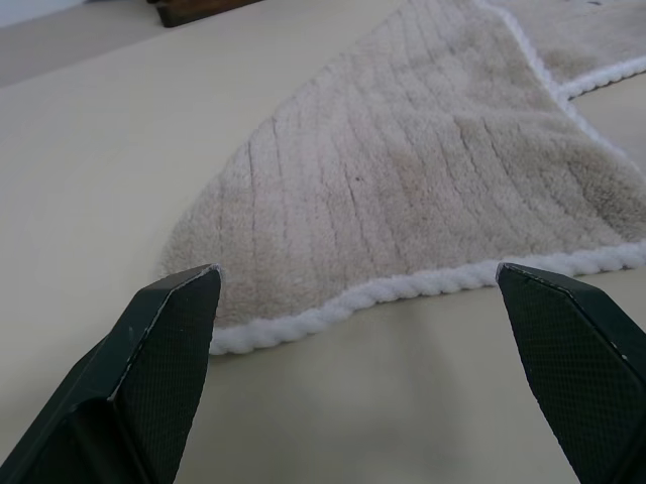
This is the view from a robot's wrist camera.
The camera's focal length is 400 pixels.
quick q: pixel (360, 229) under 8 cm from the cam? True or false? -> false
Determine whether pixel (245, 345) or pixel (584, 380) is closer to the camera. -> pixel (584, 380)
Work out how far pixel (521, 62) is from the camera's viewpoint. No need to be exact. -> 25 cm
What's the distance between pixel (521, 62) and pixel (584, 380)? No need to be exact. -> 24 cm
